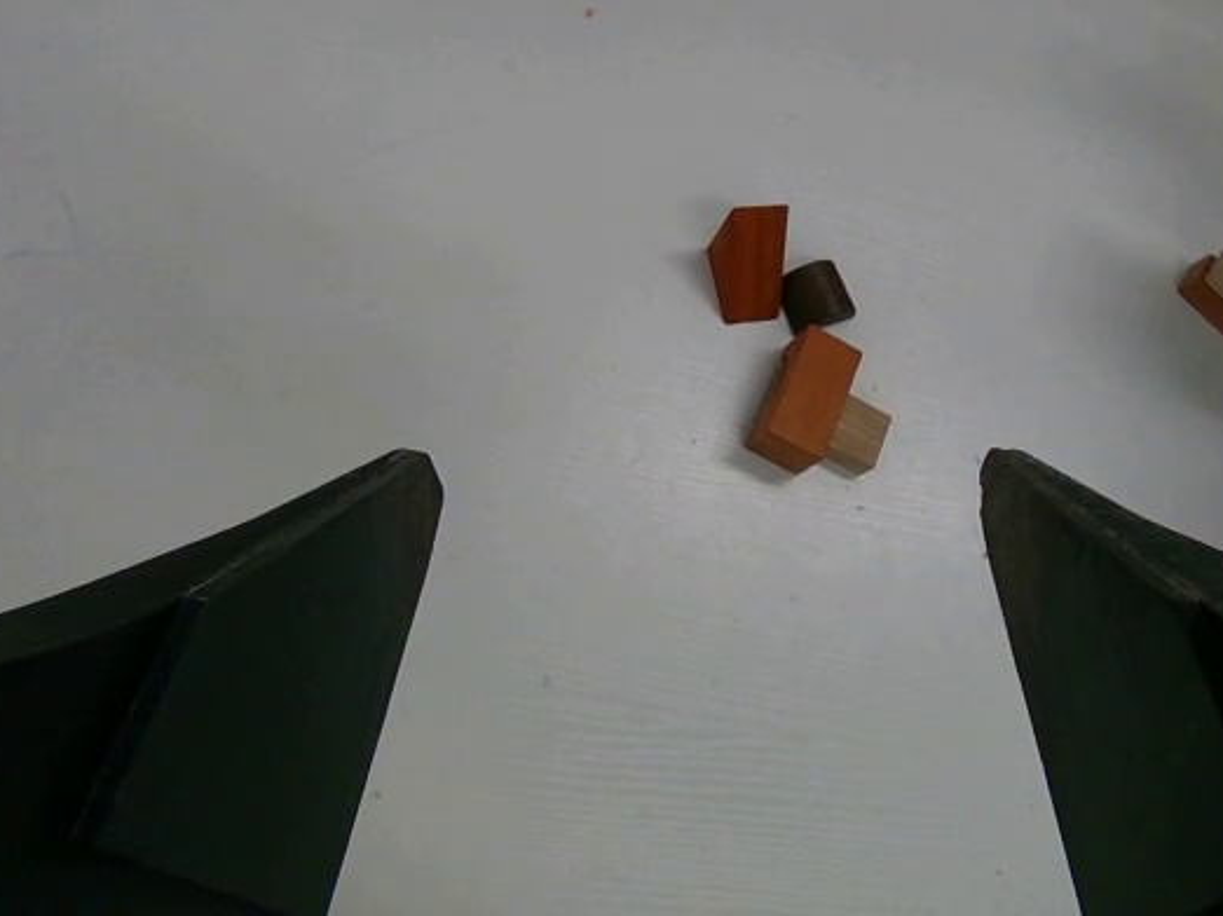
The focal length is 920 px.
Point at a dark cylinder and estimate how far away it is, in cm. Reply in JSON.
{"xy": [814, 296], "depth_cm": 45.1}
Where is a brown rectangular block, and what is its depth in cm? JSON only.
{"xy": [797, 418], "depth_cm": 41.0}
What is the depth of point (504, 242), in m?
0.420
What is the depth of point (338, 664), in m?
0.115
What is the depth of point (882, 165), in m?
0.506
